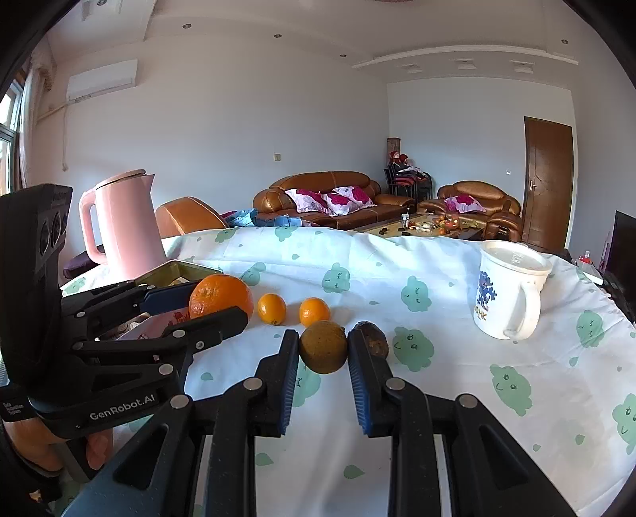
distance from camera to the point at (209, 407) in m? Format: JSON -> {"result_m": 0.07}
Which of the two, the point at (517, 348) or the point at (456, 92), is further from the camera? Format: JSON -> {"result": "point at (456, 92)"}
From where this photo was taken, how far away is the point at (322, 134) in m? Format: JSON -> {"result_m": 3.10}
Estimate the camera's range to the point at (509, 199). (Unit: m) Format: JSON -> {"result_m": 2.62}
